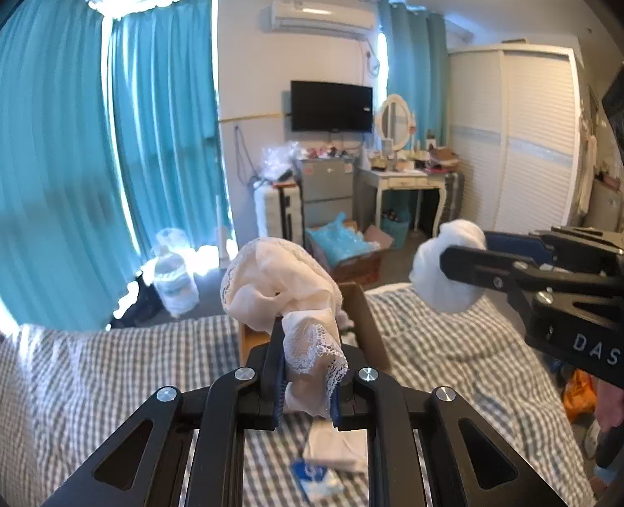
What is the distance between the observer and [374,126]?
197.6 cm

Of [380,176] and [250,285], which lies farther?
[380,176]

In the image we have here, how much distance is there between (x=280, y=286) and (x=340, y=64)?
7.373ft

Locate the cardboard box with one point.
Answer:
(357, 309)

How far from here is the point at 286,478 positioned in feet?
0.823

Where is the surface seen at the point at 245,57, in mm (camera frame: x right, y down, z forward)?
(-490, -1499, 1472)

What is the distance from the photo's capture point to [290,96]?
1.721 meters

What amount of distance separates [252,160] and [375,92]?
123.4cm

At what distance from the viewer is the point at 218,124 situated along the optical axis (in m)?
1.684

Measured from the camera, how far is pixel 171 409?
53 millimetres

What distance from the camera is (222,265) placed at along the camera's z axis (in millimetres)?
1988

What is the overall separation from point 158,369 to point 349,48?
241.9 centimetres

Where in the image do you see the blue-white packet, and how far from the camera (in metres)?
(316, 479), 0.252 metres

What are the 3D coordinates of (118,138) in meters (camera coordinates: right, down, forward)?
(-1.490, -0.918, 1.408)

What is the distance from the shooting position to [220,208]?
6.561ft

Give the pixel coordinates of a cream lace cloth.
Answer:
(281, 289)

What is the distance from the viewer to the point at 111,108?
1.251 meters

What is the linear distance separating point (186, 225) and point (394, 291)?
1.844 m

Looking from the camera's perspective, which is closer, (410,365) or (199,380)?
(199,380)

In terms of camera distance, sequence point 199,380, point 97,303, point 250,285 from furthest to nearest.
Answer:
point 97,303 → point 199,380 → point 250,285

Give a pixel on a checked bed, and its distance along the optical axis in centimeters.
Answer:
[99,375], 33.1 centimeters
